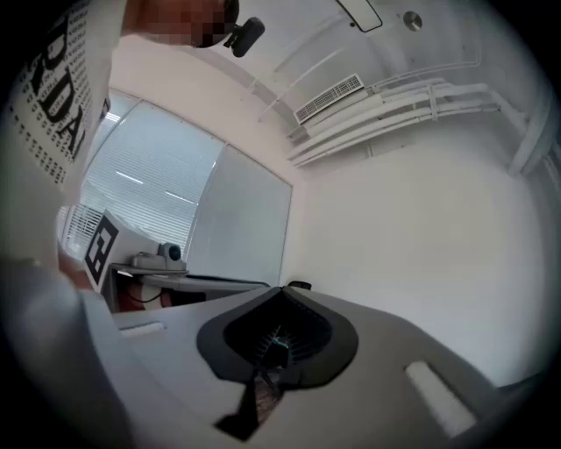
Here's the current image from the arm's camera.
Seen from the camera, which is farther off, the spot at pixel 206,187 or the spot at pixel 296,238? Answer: spot at pixel 296,238
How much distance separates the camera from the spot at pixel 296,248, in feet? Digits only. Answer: 6.3
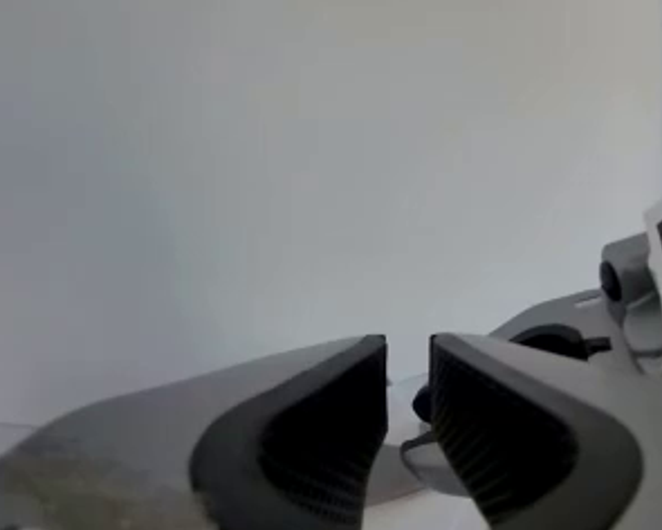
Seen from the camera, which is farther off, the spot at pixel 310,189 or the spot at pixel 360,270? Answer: spot at pixel 360,270
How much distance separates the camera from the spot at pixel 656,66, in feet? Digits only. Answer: 2.2
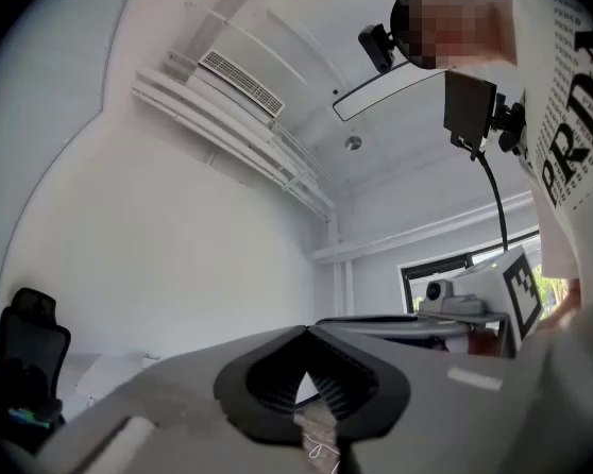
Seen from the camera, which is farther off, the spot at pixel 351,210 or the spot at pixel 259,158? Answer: spot at pixel 351,210
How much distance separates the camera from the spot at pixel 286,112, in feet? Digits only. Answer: 5.6
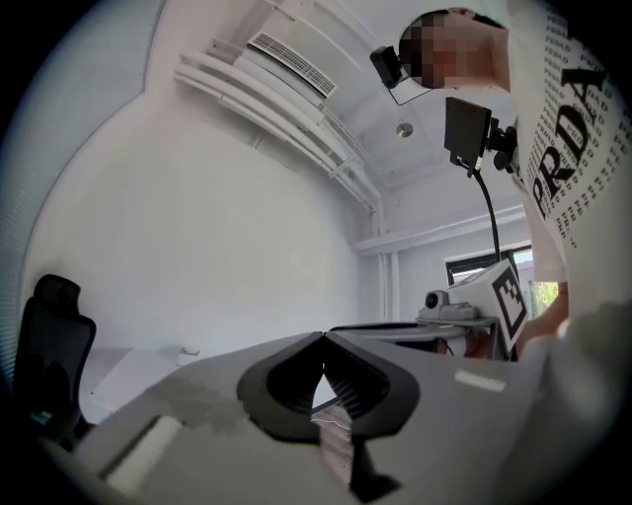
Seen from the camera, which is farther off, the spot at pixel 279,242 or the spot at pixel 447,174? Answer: spot at pixel 447,174
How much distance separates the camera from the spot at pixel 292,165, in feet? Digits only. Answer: 5.5
